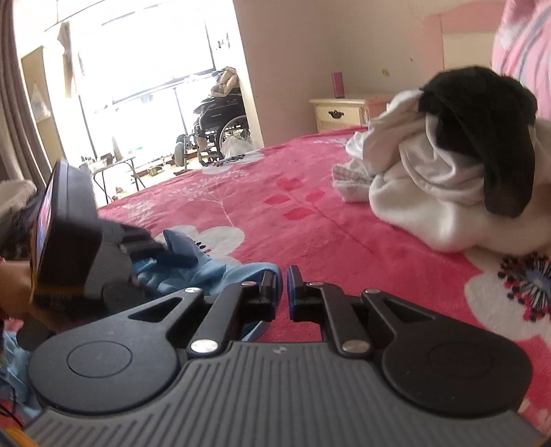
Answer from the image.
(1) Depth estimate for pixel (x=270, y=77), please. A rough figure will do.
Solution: approximately 5 feet
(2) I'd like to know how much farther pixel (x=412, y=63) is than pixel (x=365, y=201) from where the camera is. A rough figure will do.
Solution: approximately 2 feet
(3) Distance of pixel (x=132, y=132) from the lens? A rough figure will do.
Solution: approximately 9 feet
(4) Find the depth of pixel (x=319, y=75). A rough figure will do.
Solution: approximately 6 feet
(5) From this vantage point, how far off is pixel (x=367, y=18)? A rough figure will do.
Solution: approximately 4 feet
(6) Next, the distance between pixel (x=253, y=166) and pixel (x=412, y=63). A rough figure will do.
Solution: approximately 4 feet
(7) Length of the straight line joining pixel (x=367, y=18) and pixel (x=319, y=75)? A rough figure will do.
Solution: approximately 2 feet
